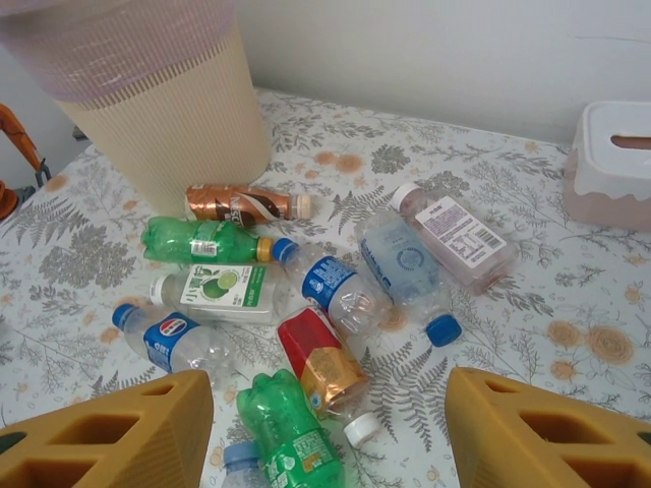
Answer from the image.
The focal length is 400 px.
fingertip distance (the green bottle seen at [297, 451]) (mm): 268
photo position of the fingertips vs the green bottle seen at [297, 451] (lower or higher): higher
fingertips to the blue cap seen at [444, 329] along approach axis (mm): 241
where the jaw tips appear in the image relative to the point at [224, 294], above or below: below
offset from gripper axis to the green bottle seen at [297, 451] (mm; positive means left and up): [24, -223]
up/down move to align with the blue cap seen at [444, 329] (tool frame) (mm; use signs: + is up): -174
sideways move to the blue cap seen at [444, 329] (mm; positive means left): -113
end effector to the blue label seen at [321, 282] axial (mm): 290
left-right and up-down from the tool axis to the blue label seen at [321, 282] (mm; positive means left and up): [6, -151]
